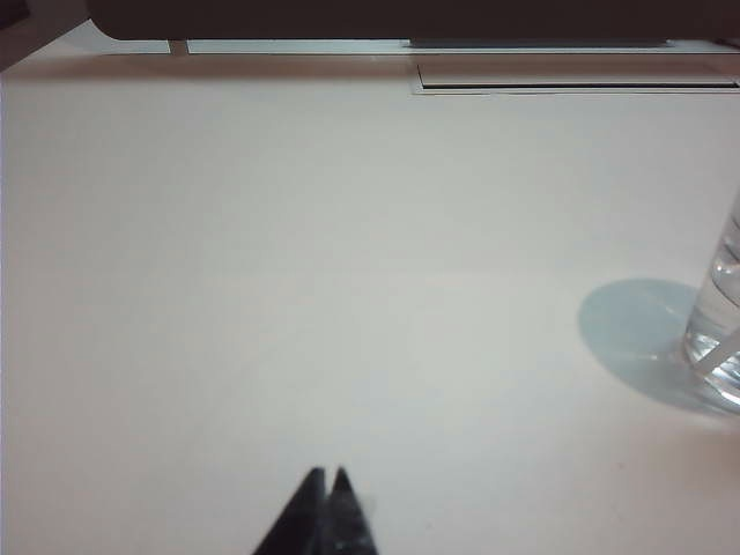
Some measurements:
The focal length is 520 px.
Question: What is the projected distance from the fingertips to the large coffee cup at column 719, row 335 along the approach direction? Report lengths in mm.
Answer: 144 millimeters

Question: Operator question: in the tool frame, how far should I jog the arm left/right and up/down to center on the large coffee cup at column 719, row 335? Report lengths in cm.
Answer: Right by 17.0 centimeters and down by 6.6 centimeters

